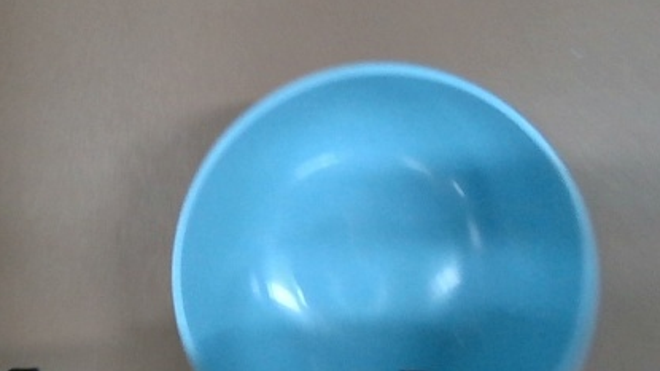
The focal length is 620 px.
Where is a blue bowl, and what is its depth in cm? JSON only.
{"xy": [382, 223], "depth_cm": 23.4}
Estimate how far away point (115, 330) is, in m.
0.25
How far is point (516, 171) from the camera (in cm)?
21.5
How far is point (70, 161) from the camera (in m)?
0.25
